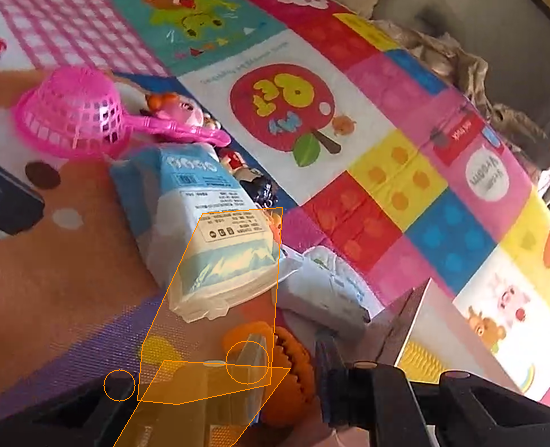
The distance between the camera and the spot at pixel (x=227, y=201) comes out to 23 cm.
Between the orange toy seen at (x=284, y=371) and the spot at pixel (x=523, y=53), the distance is 137 cm.
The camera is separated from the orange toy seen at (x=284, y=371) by 19 cm.
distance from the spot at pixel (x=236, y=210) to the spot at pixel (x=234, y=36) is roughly 37 cm
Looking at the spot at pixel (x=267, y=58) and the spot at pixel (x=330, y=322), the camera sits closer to the spot at pixel (x=330, y=322).
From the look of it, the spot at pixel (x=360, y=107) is 52 cm from the camera.
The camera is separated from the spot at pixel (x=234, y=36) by 52 cm.
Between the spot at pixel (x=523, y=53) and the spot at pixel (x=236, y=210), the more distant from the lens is the spot at pixel (x=523, y=53).
